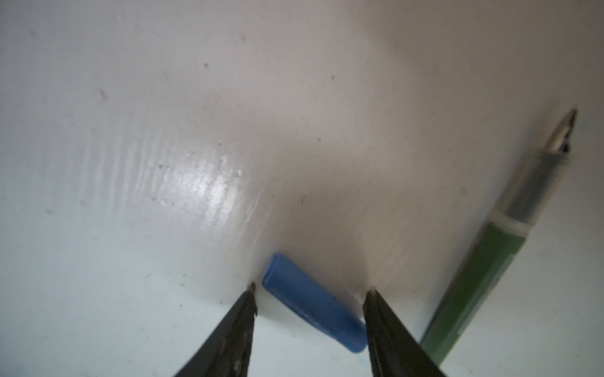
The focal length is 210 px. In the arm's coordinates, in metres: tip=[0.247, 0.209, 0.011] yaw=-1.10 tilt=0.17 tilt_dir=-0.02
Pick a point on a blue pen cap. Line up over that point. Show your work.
Blue pen cap: pixel (286, 280)
Where the gripper would land: (307, 303)
Offset right in the image ≈ -0.009 m
Offset up in the image ≈ 0.016 m
Image right, in the arm's axes = (cos(yaw), sin(yaw)) = (cos(-1.10), sin(-1.10)) = (0.454, -0.891)
Image up, in the arm's axes = (-sin(yaw), cos(yaw)) = (0.891, 0.454)
Move = offset right · image right + offset up · image up = -0.009 · (0.454, -0.891) + 0.016 · (0.891, 0.454) = (0.010, 0.015) m
Target = tip + move = (0.247, 0.209) + (0.010, 0.015) = (0.257, 0.224) m
Length of the move = √(0.010² + 0.015²) = 0.018 m
Already lined up (within 0.02 m)? 0.018 < 0.02, so yes
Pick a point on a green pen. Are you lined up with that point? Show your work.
Green pen: pixel (502, 237)
Where the gripper would land: (307, 303)
Offset right in the image ≈ 0.078 m
Offset up in the image ≈ 0.031 m
Image right, in the arm's axes = (cos(yaw), sin(yaw)) = (cos(-1.10), sin(-1.10)) = (0.454, -0.891)
Image up, in the arm's axes = (-sin(yaw), cos(yaw)) = (0.891, 0.454)
Move = offset right · image right + offset up · image up = 0.078 · (0.454, -0.891) + 0.031 · (0.891, 0.454) = (0.063, -0.055) m
Target = tip + move = (0.247, 0.209) + (0.063, -0.055) = (0.310, 0.154) m
Length of the move = √(0.063² + (-0.055)²) = 0.084 m
Lined up (within 0.02 m)? 0.084 ≥ 0.02, so no
